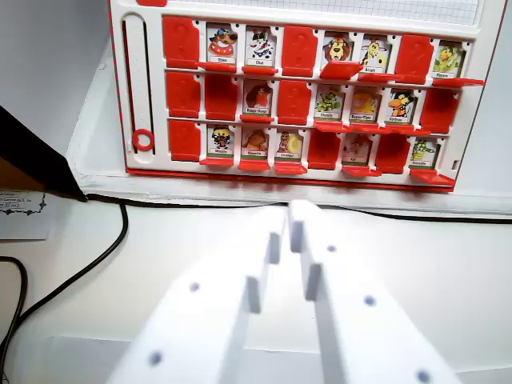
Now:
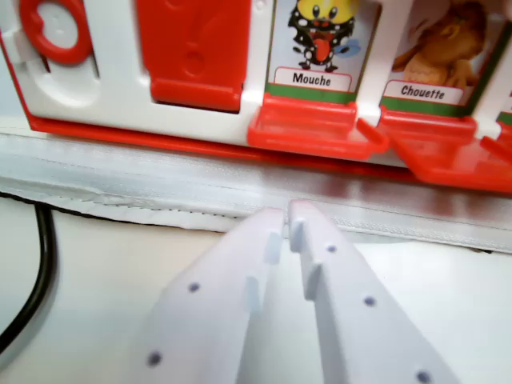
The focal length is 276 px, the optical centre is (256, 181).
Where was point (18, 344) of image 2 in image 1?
[111, 257]
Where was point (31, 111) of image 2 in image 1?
[128, 166]
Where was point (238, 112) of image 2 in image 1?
[198, 161]
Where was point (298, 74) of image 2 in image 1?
[216, 150]
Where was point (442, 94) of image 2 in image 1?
[259, 153]
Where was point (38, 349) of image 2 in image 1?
[121, 257]
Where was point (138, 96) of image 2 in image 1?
[167, 159]
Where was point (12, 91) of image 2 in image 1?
[112, 161]
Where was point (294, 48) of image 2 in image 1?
[214, 143]
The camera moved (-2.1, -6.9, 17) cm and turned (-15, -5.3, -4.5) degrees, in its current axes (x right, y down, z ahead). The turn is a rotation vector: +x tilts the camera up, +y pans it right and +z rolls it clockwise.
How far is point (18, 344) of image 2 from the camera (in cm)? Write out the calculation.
Match in image 1: (111, 257)
Lens distortion: too large to triangulate
Depth by eye ~ 9.8 cm
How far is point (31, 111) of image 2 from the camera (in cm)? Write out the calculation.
Match in image 1: (128, 166)
Lens distortion: small
With the camera's turn undone = (128, 166) rotated by (15, 5.3, 4.5) degrees = (156, 83)
Disparity in x = 156 - 31 = 125 px
Pixels from centre = 156 - 256 = -100 px
Depth = (focal length * move right - pixels from centre * move ahead) / disparity = (276 * (-2.1) - (-100) * 17) / 125 = (-579.6 - (-1700)) / 125 = 1120.4 / 125 = 9.0 cm
